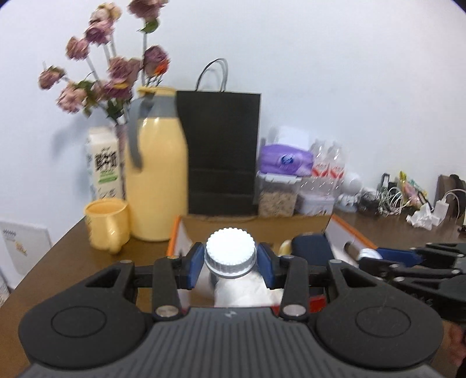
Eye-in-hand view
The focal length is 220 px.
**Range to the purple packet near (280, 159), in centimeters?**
around 53.2 cm

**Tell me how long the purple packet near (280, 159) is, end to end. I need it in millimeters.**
around 139 mm

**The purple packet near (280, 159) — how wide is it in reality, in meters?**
around 0.076 m

